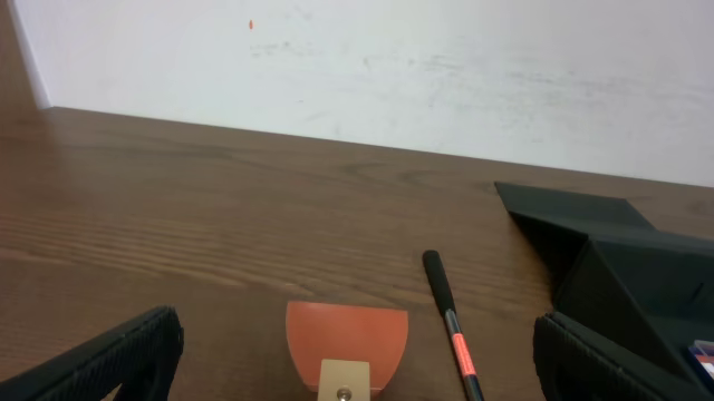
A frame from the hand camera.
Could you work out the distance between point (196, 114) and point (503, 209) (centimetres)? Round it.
I'd say 52 centimetres.

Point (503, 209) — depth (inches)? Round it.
About 19 inches from the camera.

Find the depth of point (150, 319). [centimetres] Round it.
Point (150, 319) sits about 8 centimetres away.

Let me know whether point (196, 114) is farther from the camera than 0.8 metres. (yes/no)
No.

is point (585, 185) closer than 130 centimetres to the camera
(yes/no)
Yes.

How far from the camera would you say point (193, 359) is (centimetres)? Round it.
Around 26 centimetres.

